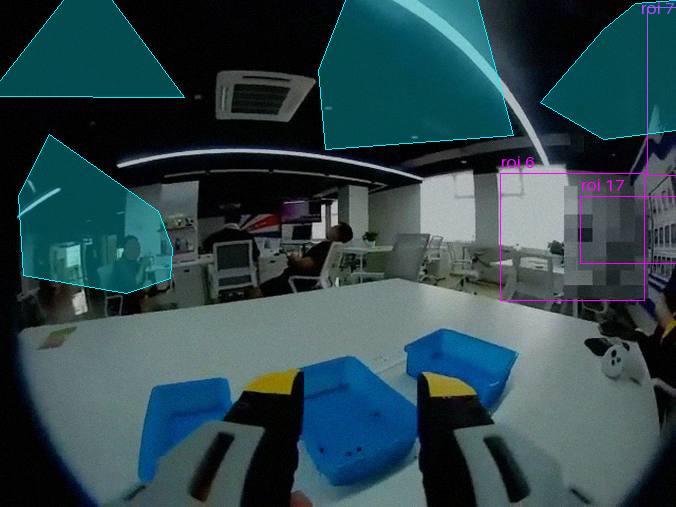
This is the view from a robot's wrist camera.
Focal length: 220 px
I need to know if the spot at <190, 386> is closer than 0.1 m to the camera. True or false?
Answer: False
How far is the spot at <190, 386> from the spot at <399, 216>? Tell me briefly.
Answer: ~5.17 m
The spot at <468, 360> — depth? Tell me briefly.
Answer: Roughly 0.36 m from the viewpoint.
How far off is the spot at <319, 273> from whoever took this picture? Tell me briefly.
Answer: Approximately 2.02 m.
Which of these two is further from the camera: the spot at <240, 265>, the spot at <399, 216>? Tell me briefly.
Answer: The spot at <399, 216>, I'd say.
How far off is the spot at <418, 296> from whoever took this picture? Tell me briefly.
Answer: Approximately 0.88 m.
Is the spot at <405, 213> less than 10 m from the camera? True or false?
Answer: True
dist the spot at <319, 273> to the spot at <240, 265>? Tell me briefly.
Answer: ~0.84 m
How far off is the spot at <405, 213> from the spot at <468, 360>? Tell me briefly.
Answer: About 4.88 m, straight-line.
